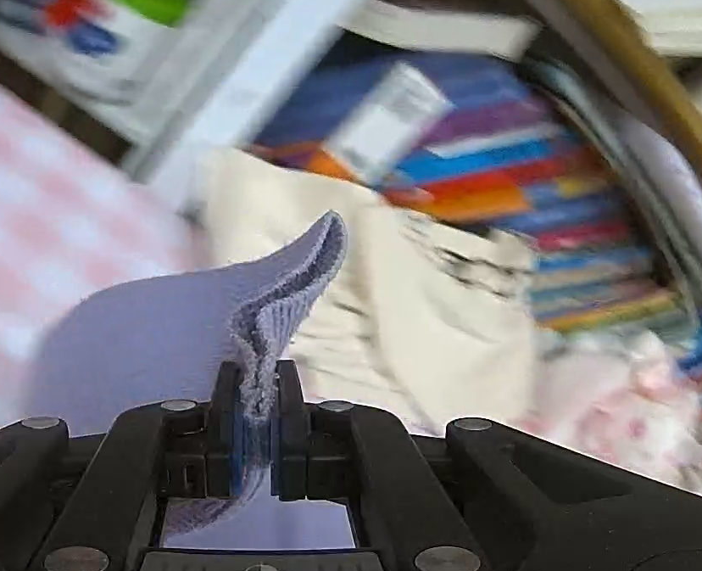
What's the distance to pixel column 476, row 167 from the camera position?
0.529 metres.
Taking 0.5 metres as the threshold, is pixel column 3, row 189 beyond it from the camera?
no
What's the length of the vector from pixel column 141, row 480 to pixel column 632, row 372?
Around 0.527 metres.
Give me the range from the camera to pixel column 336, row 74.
Somewhere near 0.474 metres.
